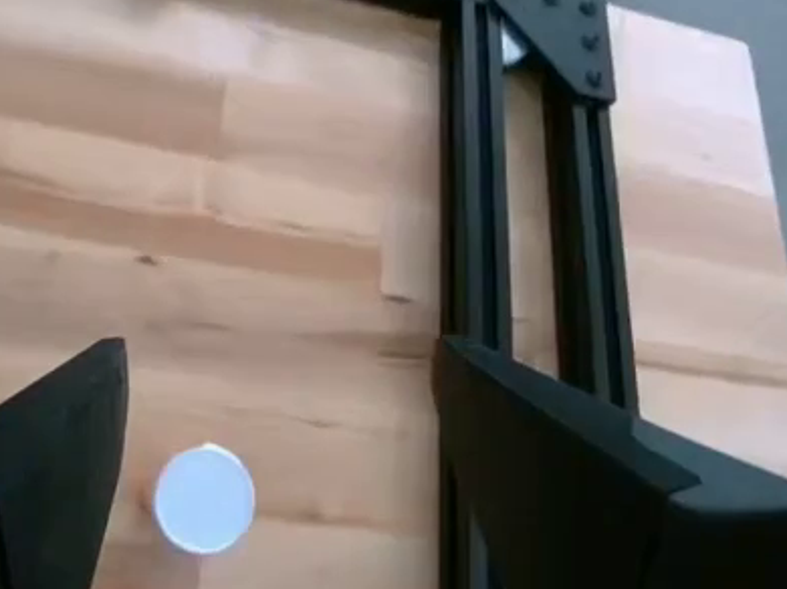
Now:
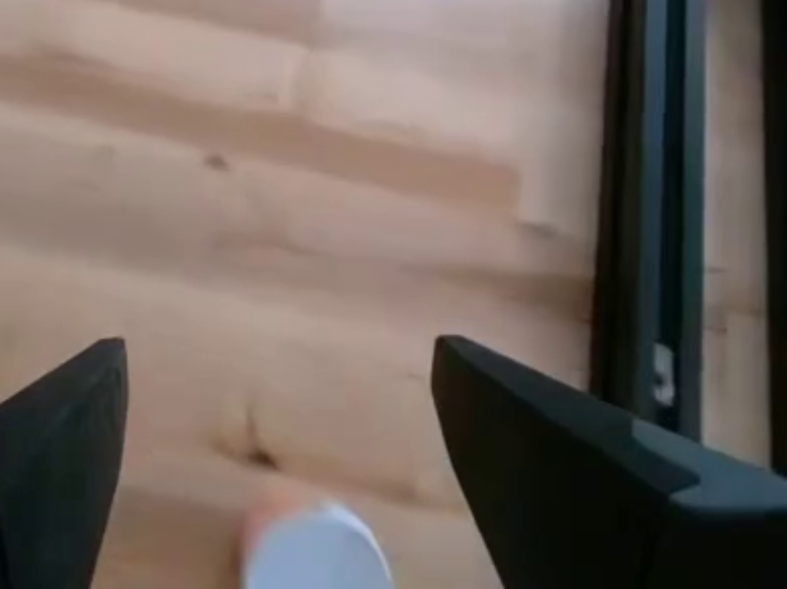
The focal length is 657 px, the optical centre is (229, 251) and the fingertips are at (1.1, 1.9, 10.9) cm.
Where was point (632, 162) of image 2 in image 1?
[461, 240]
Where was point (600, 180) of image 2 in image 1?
[440, 257]
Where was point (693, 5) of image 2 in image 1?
[496, 121]
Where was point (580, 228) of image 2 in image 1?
[427, 296]
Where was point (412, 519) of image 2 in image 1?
[320, 535]
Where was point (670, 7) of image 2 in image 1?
[481, 122]
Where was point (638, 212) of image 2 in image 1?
[466, 284]
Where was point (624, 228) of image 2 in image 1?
[458, 292]
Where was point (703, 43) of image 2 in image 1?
[504, 150]
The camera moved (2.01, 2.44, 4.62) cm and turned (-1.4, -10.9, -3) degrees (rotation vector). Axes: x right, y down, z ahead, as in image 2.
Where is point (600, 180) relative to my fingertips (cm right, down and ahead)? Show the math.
Same point in image 1: (440, 257)
Lens distortion: small
Corrected for the turn = (440, 257) rotated by (1.4, 10.9, 3) degrees = (588, 256)
Shift in y = 256 - 180 = 76 px
Pixels from centre = 256 - 251 = 5 px
Depth = (focal length * move down - pixels from centre * move ahead) / shift = (657 * 2.44 - 5 * 4.62) / 76 = (1603.08 - 23.1) / 76 = 1579.98 / 76 = 20.8 cm
Right of the camera = (x - centre x) * depth / focal length = (600 - 229) * 20.8 / 657 = 11.7 cm
Down from the camera = (y - centre y) * depth / focal length = (180 - 251) * 20.8 / 657 = -2.2 cm
From the fingertips = (right, down, depth) - fingertips = (11.7, -2.2, 20.8) - (1.1, 1.9, 10.9) = (10.6, -4.1, 9.9) cm
If I closed now, would that point be between the fingertips? no
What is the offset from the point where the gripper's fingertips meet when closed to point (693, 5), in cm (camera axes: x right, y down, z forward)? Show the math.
Same point in image 1: (496, 121)
Lens distortion: small
Corrected for the turn = (496, 121) rotated by (1.4, 10.9, 3) degrees = (666, 109)
Shift in y = 109 - 5 = 104 px
Pixels from centre = 109 - 251 = -142 px
Depth = (focal length * move down - pixels from centre * move ahead) / shift = (657 * 2.44 - (-142) * 4.62) / 104 = (1603.08 - (-656.04)) / 104 = 2259.12 / 104 = 21.7 cm
Right of the camera ~ 15.5 cm
Down from the camera ~ -8.2 cm
From the fingertips = (right, down, depth) - fingertips = (15.5, -8.2, 21.7) - (1.1, 1.9, 10.9) = (14.4, -10.1, 10.8) cm
If I closed now, would that point be between the fingertips? no
